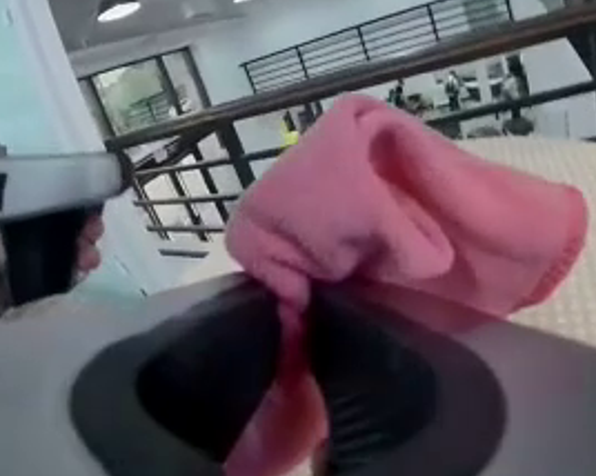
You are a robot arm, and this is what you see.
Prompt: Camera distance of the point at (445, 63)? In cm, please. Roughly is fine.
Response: Depth: 87 centimeters.

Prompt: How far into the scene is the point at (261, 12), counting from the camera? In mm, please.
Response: Its depth is about 6597 millimeters.

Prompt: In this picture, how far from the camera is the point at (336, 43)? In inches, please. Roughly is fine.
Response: Close to 262 inches.

